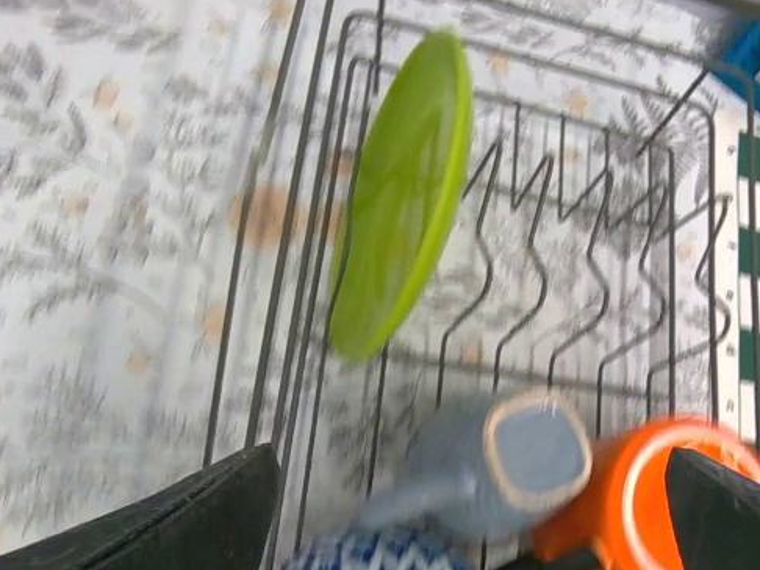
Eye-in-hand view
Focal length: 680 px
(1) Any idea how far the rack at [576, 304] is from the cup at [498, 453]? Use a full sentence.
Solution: The straight-line distance between the rack at [576, 304] and the cup at [498, 453] is 177 mm.
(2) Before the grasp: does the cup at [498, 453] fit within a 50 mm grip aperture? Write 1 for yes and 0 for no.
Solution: 0
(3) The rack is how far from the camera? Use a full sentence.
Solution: The distance from the camera to the rack comes out to 408 mm.
